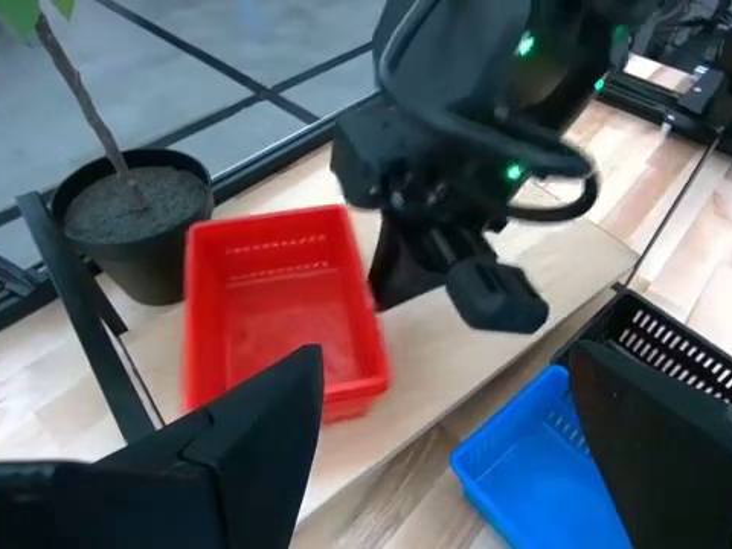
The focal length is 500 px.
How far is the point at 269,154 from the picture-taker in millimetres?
592

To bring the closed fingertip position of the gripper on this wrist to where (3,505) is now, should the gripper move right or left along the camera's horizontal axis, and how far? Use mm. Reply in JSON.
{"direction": "left", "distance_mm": 45}

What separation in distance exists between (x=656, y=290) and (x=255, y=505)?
1.669 feet

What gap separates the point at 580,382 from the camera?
0.098 meters

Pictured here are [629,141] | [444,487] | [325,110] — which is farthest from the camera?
[325,110]

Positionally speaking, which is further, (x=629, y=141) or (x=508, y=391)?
(x=629, y=141)

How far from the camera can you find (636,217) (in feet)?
1.795

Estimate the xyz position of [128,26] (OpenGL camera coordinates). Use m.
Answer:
(-1.245, 1.306, -2.687)

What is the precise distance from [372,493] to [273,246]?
0.637 ft

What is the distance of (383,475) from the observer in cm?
36.0

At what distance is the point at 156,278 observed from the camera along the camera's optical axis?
426 millimetres

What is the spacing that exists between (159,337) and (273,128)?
181.8 centimetres

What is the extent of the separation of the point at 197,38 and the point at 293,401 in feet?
9.619

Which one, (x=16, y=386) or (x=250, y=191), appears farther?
(x=250, y=191)

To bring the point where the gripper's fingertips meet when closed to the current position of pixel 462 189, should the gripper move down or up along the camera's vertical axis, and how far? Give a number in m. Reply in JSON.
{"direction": "up", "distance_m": 0.065}

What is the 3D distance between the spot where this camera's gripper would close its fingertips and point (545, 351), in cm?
35.5

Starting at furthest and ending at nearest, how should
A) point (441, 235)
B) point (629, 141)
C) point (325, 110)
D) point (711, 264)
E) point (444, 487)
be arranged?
1. point (325, 110)
2. point (629, 141)
3. point (711, 264)
4. point (444, 487)
5. point (441, 235)

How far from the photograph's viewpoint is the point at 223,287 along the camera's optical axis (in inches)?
15.14

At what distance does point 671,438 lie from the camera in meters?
0.069

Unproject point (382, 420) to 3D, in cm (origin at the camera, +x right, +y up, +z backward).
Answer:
(1.1, -10.0, -33.8)

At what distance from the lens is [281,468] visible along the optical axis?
3.17 inches

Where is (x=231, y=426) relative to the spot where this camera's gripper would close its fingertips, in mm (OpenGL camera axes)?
(-36, -1, 39)

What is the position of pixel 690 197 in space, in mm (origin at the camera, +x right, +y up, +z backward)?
(394, 94, -571)

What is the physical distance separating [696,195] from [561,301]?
30.8 cm

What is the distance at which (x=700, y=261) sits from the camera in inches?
19.80

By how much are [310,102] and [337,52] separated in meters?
0.507
